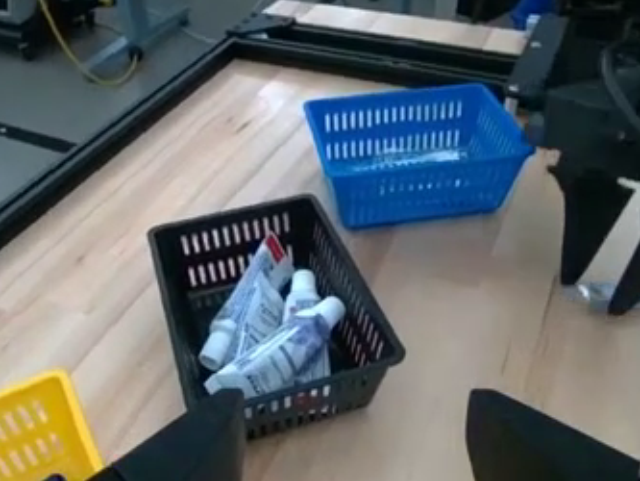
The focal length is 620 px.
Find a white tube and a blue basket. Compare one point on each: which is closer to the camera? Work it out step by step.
White tube: at (241, 328), depth ≈ 37.4 cm
Blue basket: at (427, 164), depth ≈ 43.3 cm
Comparison: 37.4 < 43.3
Answer: white tube
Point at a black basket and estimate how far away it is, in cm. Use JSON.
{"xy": [206, 247], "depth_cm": 41.2}
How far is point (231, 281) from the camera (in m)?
0.431
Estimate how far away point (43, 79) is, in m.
2.710
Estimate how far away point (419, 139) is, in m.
0.535
